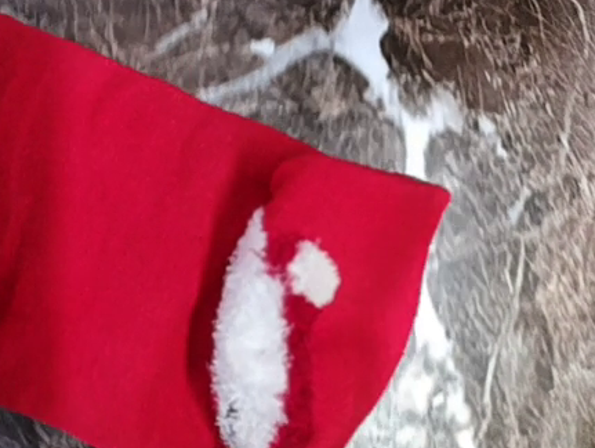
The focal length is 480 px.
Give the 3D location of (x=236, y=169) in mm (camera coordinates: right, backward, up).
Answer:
(-12, -93, 11)

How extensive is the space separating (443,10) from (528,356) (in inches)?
3.66

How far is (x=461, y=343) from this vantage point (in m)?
0.11

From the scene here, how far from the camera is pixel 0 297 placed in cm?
8.3

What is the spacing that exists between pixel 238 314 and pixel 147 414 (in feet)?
0.10

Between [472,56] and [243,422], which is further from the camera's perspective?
[472,56]

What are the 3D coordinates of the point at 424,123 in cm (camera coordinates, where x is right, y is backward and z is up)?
(3.0, -10.8, 2.4)

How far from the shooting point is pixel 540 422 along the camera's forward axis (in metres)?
0.11

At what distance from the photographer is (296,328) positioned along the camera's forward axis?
0.262 feet

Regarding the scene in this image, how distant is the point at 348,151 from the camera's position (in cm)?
10.4

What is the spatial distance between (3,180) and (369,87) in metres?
0.08

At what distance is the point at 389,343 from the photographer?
0.09 metres

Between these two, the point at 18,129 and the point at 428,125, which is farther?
the point at 428,125

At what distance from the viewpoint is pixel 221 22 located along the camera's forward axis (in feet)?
0.32

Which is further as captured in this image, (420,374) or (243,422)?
(420,374)

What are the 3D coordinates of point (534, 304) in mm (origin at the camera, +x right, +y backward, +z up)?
(63, -114, -21)

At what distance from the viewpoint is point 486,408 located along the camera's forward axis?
11.1cm

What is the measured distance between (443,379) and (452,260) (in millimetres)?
29

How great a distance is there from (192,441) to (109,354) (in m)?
0.03

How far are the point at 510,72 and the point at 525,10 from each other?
0.072 ft

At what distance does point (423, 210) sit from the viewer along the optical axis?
0.301 feet
